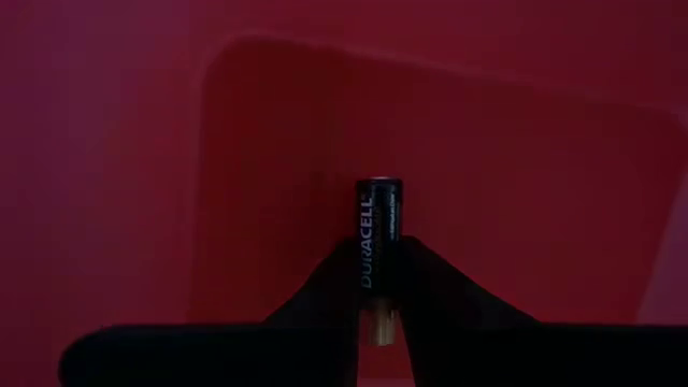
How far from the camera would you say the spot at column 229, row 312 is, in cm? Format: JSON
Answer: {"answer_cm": 11.5}
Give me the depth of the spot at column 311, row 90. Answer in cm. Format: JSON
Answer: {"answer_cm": 10.7}
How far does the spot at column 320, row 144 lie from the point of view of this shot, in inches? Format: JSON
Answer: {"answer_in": 4.4}
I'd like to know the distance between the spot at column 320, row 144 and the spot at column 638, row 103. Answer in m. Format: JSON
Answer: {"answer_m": 0.119}
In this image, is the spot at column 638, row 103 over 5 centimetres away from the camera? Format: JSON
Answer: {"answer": true}
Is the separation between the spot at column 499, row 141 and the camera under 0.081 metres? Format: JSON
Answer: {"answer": false}
